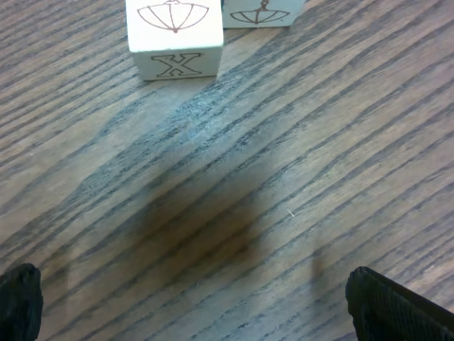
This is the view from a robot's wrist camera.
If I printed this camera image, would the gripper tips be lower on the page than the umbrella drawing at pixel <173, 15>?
Yes
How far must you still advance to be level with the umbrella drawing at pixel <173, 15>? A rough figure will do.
3 cm
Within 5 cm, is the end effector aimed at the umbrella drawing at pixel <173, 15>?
No
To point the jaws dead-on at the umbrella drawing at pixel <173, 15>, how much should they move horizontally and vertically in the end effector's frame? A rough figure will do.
Left 1 cm, then up 7 cm
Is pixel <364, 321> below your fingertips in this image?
Yes
